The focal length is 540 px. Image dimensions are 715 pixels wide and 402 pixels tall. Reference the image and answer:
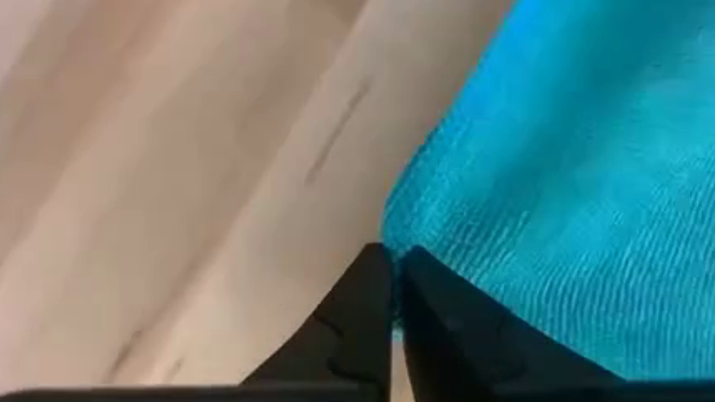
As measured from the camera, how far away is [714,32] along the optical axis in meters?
0.143

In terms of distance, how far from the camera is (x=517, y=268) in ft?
0.457

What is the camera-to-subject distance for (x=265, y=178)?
142 millimetres

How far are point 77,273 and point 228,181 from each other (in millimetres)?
43

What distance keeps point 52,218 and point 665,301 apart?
160 mm

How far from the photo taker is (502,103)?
0.143m

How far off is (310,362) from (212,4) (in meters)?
0.116

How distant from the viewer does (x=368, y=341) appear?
0.221 ft

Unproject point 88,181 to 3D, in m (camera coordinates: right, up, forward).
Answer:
(-0.068, 0.005, 0.137)

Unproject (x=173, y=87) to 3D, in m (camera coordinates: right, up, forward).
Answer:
(-0.049, 0.030, 0.142)

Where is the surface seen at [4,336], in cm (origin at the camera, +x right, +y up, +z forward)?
(-8.5, -3.3, 13.1)

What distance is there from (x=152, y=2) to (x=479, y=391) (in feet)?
0.430

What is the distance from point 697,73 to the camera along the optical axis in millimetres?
143

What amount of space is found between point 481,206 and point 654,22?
70 millimetres

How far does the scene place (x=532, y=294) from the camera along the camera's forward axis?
0.460 feet

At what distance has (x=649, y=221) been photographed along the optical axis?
0.482 ft

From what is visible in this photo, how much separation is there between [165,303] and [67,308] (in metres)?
0.023

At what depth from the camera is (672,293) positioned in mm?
145
